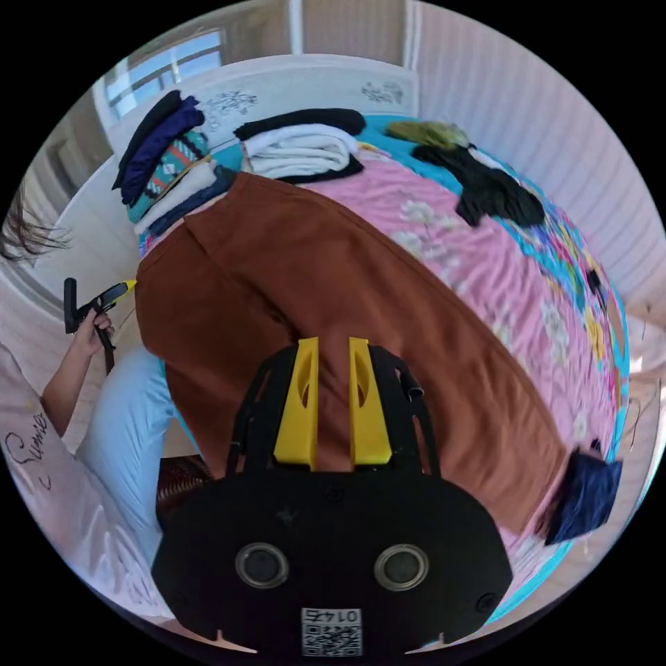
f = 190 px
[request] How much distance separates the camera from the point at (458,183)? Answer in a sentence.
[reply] Looking through the camera, the point at (458,183) is about 50.0 centimeters away.
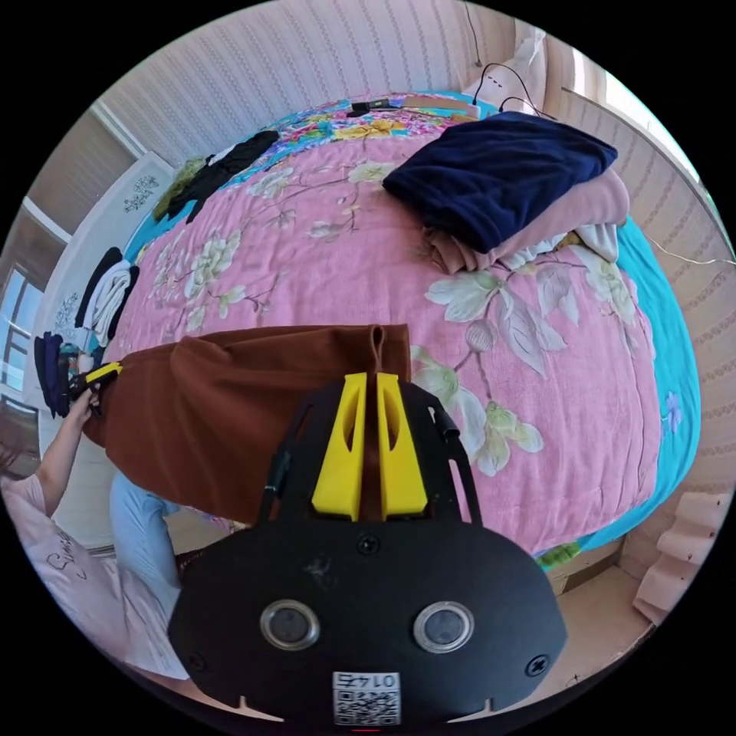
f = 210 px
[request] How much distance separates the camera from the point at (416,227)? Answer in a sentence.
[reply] Looking through the camera, the point at (416,227) is about 28.0 centimeters away.
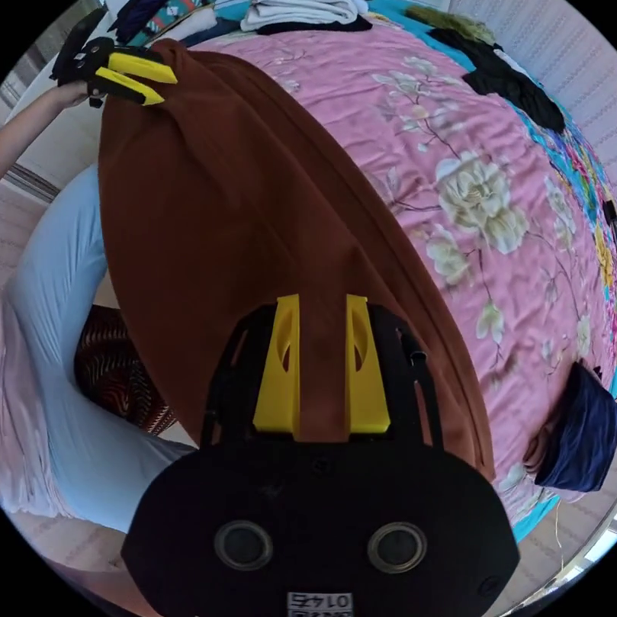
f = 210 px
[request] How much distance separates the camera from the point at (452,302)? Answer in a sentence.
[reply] Looking through the camera, the point at (452,302) is about 23.1 centimeters away.
